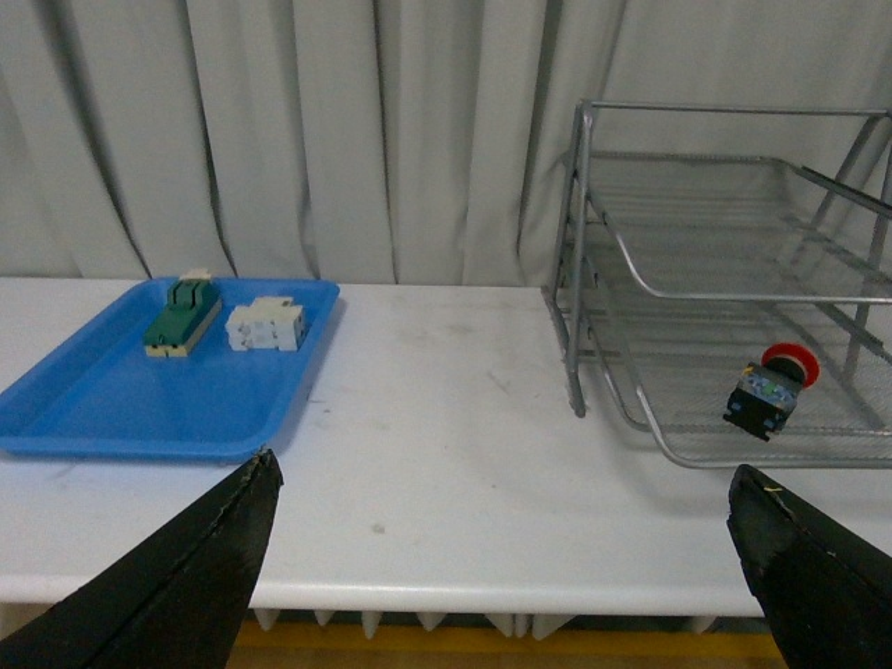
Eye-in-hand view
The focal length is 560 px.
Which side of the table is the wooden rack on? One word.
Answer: Right, though it's metal.
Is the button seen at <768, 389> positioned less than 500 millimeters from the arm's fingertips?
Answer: Yes.
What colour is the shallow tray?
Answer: Bright blue
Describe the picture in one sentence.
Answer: A white table in front of a pale curtain holds a shallow tray with two small electrical-looking parts and a wire rack with a push-button-like part on its lower shelf, with dark gripper fingers at the bottom corners.
